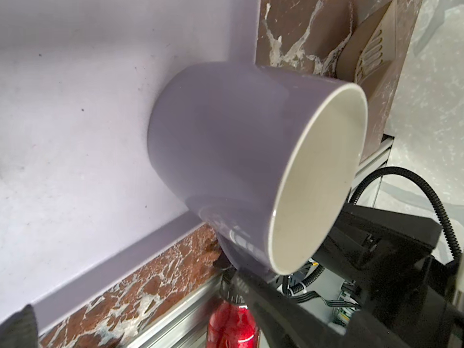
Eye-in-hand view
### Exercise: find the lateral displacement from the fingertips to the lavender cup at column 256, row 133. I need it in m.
Estimate: 0.028 m right.

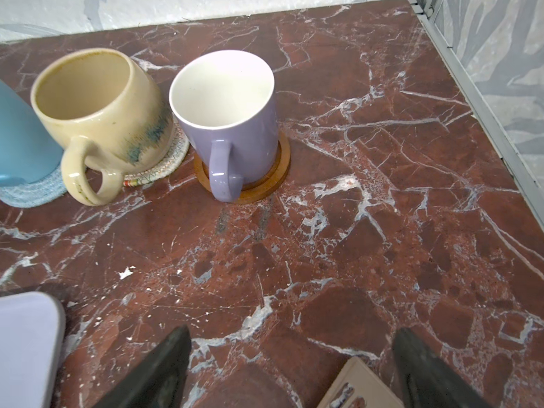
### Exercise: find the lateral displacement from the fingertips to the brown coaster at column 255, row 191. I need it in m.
Estimate: 0.031 m left.

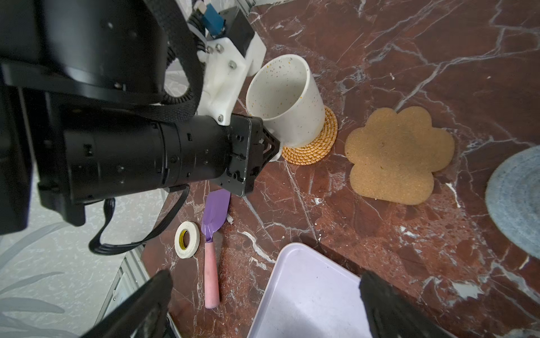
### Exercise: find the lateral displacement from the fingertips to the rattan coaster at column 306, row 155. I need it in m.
Estimate: 0.077 m right.

